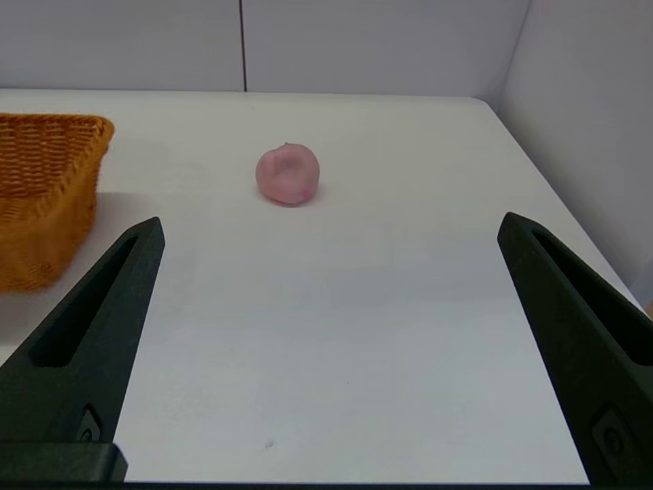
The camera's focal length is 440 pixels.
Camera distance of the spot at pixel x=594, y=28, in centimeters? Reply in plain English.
Estimated at 48.8 cm.
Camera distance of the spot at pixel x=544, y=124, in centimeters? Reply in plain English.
Estimated at 58.0 cm.
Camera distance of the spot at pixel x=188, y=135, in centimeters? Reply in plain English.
Estimated at 56.9 cm.
